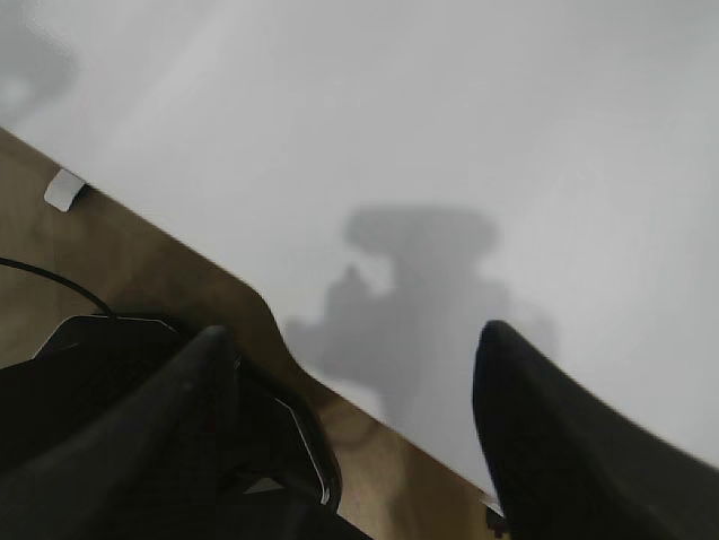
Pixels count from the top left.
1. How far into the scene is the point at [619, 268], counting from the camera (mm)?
Approximately 316 mm.
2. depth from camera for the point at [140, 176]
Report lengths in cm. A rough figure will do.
Looks like 34 cm.
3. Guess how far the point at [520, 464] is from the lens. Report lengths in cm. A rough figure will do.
Depth: 10 cm.
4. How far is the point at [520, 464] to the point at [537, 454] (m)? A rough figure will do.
About 0.01 m apart.
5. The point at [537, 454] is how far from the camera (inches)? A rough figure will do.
I'd estimate 3 in.
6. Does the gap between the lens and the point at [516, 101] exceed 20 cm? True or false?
true
